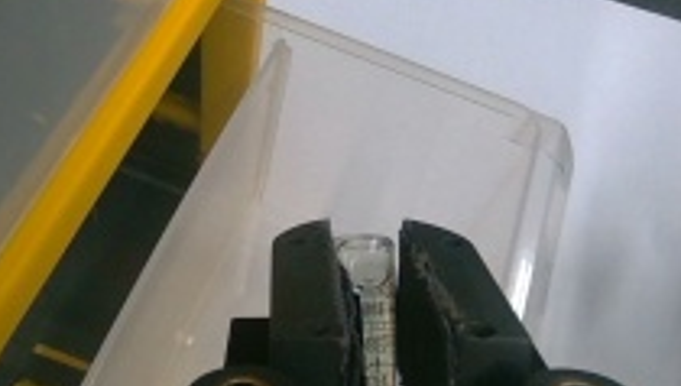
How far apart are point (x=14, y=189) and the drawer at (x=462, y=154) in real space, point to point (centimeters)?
11.7 cm.

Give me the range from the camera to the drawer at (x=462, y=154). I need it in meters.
0.195 m.

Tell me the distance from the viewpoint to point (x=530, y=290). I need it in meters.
0.151 m.

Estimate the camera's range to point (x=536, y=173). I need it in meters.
0.168 m.

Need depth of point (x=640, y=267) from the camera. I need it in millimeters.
288 mm.

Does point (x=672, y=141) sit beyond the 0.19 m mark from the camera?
Yes.

